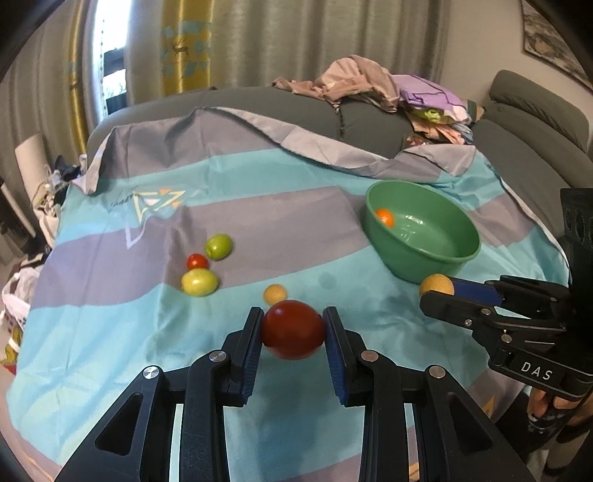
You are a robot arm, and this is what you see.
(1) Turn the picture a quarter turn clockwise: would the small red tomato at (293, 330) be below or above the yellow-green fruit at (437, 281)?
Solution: above
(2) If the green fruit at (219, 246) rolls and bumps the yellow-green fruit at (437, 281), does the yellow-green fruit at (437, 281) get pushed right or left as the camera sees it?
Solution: right
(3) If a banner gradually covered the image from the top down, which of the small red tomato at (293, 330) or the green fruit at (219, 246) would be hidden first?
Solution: the green fruit
